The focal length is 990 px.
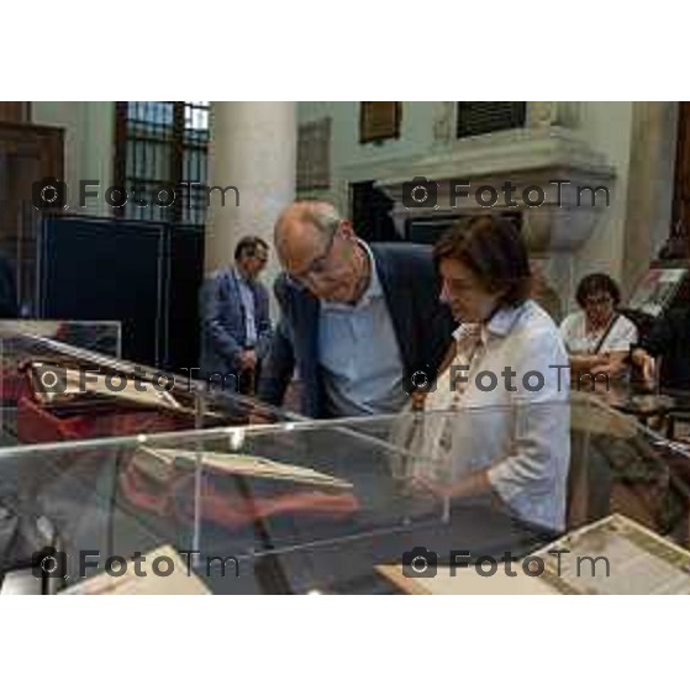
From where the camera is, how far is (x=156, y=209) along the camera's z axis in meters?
9.86

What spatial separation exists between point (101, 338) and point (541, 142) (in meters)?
3.85

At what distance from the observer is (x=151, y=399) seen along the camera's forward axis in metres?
2.16

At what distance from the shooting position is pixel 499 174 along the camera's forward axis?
654 centimetres

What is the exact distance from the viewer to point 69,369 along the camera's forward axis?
2.40 meters

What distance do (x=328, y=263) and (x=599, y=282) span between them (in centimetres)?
222

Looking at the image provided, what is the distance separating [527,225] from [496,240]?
4.58 meters

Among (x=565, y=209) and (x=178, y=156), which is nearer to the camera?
(x=565, y=209)

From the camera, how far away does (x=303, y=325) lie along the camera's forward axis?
2172 mm

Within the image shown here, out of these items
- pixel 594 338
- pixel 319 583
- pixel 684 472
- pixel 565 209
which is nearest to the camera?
pixel 319 583

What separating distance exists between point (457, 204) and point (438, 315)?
4938mm

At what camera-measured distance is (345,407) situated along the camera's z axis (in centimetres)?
217

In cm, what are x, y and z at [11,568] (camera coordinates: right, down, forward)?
(-58, 39, 170)

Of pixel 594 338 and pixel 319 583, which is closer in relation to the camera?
pixel 319 583

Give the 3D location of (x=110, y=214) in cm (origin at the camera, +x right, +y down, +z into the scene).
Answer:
(-220, -123, 927)

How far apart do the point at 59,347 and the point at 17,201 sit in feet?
20.6

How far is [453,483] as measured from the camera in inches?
61.2

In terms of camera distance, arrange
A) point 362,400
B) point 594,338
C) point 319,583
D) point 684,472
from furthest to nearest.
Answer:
point 594,338, point 362,400, point 684,472, point 319,583

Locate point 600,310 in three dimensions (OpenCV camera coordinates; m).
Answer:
(1.04, -0.14, 4.02)

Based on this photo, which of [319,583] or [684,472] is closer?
[319,583]

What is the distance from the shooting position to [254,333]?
4.74 m

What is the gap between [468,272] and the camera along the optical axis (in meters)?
1.72

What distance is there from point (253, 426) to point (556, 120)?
5281 millimetres
